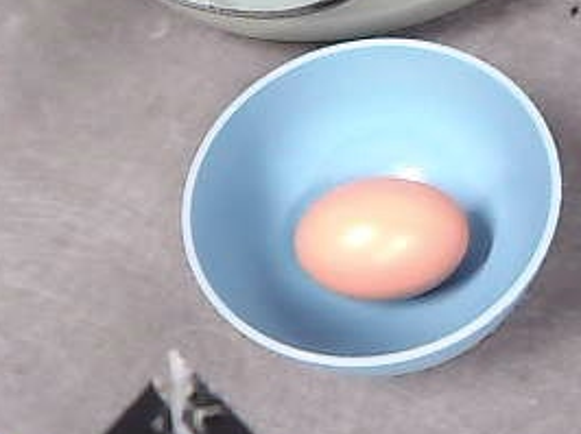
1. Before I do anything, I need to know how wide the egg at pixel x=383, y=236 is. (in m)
~0.042 m
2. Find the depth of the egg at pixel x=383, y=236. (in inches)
~12.9 in
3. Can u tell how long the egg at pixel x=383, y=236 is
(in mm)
~59 mm
